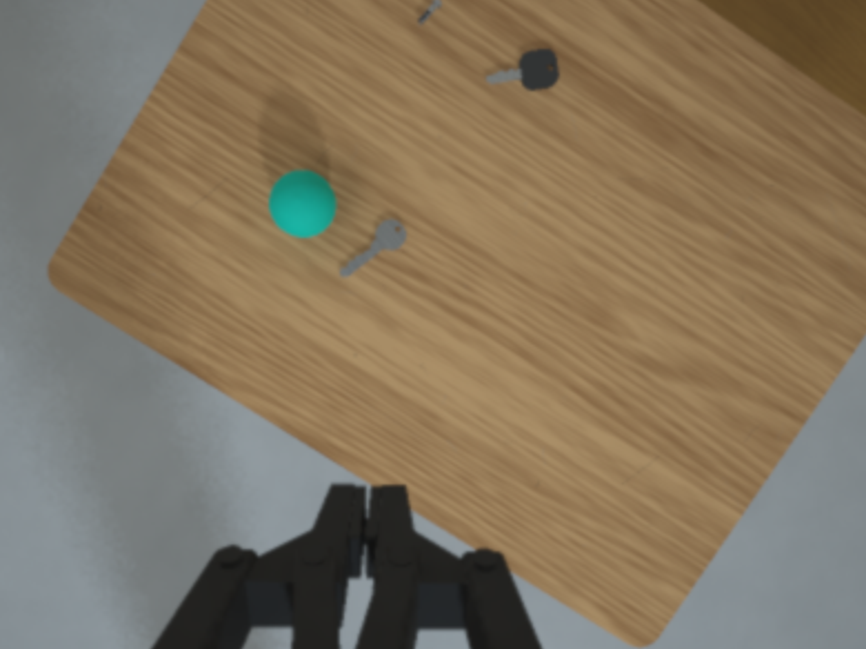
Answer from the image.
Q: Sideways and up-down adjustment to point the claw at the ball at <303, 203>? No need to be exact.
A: Left by 5 cm, up by 1 cm.
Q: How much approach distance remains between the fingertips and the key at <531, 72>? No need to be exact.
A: 31 cm.
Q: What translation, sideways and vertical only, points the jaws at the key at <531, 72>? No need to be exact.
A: Right by 8 cm, up by 8 cm.
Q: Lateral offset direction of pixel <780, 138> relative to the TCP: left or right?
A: Right.
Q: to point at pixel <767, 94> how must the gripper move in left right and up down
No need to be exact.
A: Right by 23 cm, up by 7 cm.
